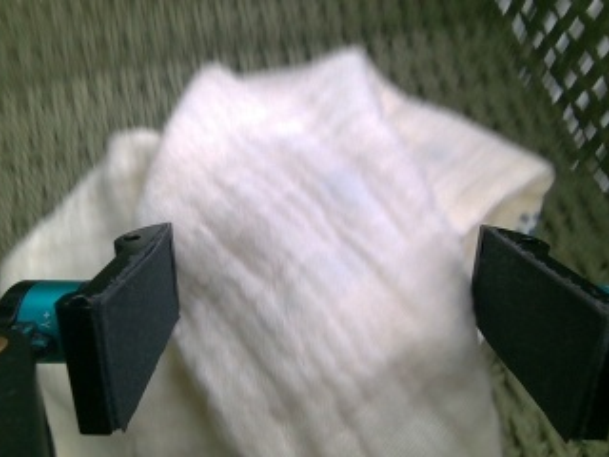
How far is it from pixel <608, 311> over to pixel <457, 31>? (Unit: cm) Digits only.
17

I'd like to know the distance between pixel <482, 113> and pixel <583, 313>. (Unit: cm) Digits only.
14

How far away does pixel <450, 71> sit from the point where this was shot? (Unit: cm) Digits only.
19

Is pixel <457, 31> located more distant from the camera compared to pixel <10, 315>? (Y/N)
Y.

